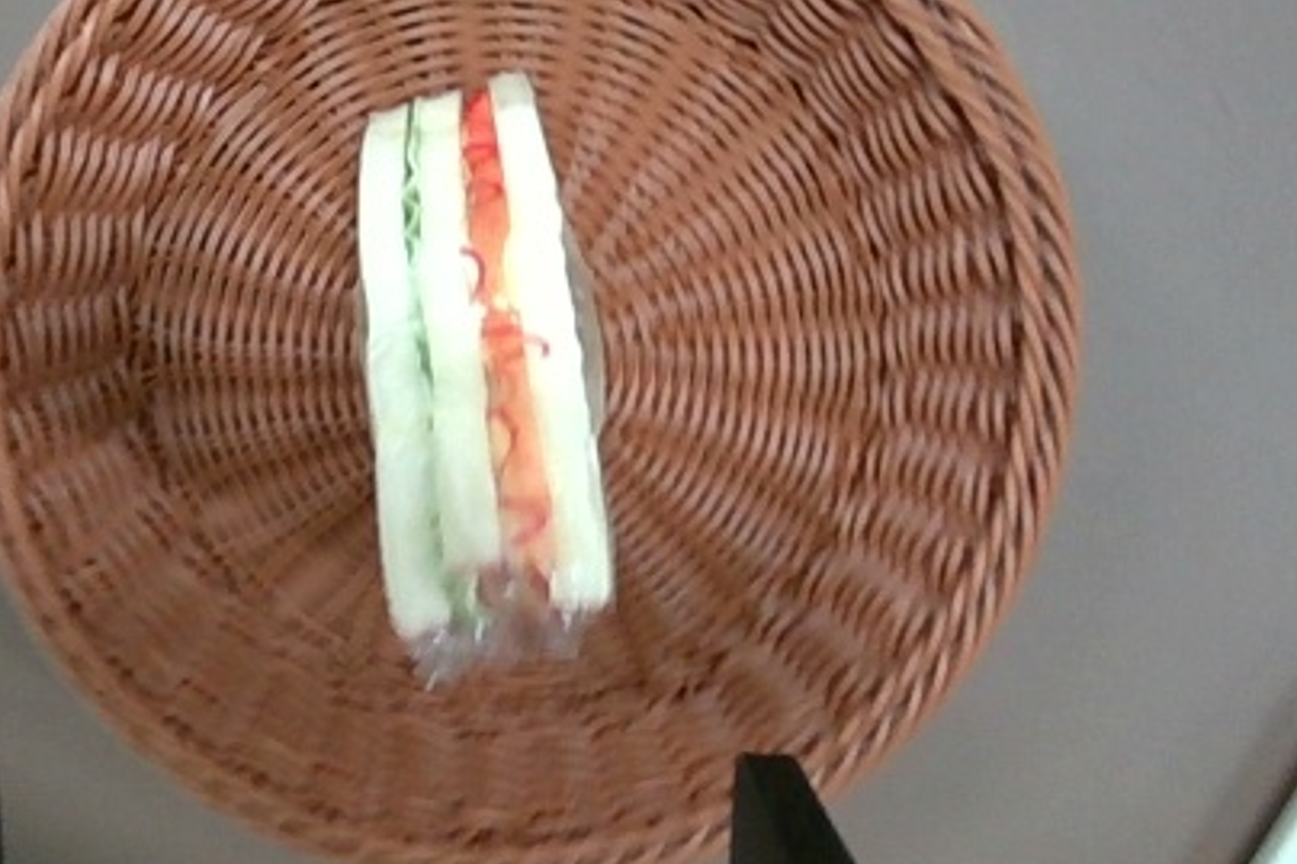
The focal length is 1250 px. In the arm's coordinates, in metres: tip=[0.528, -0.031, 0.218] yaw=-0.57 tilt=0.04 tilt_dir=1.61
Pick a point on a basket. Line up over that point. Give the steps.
Basket: at (813, 390)
Spot straight below the gripper: (418, 558)
Gap right in the picture ≈ 0.109 m
Gap up in the picture ≈ 0.019 m
Picture right, in the arm's axes = (cos(yaw), sin(yaw)) = (cos(-0.57), sin(-0.57)) = (0.842, -0.540)
Picture up, in the arm's axes = (-sin(yaw), cos(yaw)) = (0.540, 0.842)
Move = gap right × picture right + gap up × picture up = 0.109 × (0.842, -0.540) + 0.019 × (0.540, 0.842) = (0.102, -0.043) m
Goal = tip + move = (0.528, -0.031) + (0.102, -0.043) = (0.630, -0.074) m
Length of the move = √(0.102² + (-0.043)²) = 0.111 m
Lined up already (within 0.02 m)? 0.111 ≥ 0.02, so no
